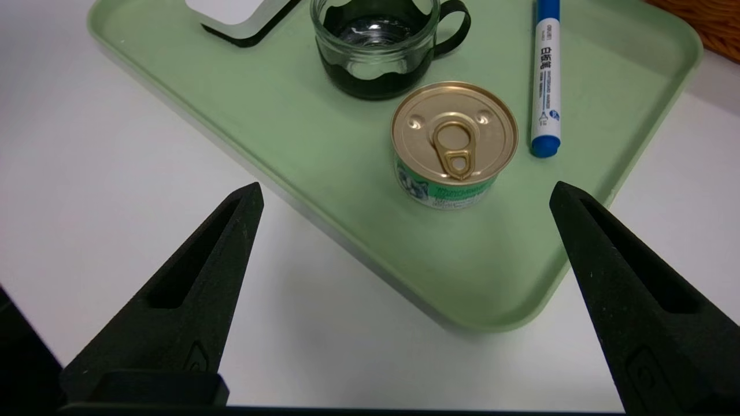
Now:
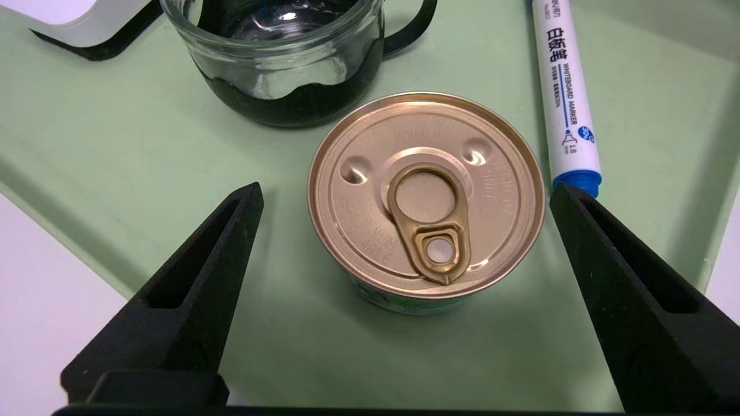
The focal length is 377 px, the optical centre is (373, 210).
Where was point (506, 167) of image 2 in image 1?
[499, 125]
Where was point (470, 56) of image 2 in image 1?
[490, 61]
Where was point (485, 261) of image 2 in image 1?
[481, 171]
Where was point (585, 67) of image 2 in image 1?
[563, 73]
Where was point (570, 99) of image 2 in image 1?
[548, 93]
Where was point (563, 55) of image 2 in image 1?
[548, 65]
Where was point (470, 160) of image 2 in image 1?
[480, 121]
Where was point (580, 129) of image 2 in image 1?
[551, 111]
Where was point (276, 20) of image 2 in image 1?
[366, 28]
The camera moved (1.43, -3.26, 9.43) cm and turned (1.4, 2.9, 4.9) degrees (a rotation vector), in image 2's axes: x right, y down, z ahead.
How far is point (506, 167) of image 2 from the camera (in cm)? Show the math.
Same point in image 1: (499, 125)
Lens distortion: small
With the camera's turn undone = (499, 125) rotated by (-1.4, -2.9, -4.9) degrees = (470, 126)
Disparity in y = 126 − 167 = -41 px
Pixels from centre = 126 − 210 = -84 px
Depth = (focal length × move down − pixels from centre × move ahead) / disparity = (377 × (-3.26) − (-84) × 9.43) / (-41) = (-1229.02 − (-792.12)) / (-41) = -436.9 / (-41) = 10.7 cm
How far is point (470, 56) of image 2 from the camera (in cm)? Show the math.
Same point in image 1: (490, 61)
Lens distortion: small
With the camera's turn undone = (490, 61) rotated by (-1.4, -2.9, -4.9) degrees = (456, 65)
Disparity in x = 456 − 470 = -14 px
Pixels from centre = 456 − 373 = 83 px
Depth = (focal length × move right − pixels from centre × move ahead) / disparity = (377 × 1.43 − 83 × 9.43) / (-14) = (539.11 − 782.69) / (-14) = -243.58 / (-14) = 17.4 cm
